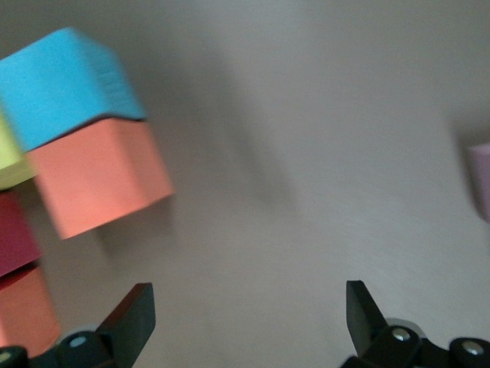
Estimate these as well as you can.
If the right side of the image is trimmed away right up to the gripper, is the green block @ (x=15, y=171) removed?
no
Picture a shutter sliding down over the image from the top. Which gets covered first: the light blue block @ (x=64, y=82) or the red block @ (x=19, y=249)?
the light blue block
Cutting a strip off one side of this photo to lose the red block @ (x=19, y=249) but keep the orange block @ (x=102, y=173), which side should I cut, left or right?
left
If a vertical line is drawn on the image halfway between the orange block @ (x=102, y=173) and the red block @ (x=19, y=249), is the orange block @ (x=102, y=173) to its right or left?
right
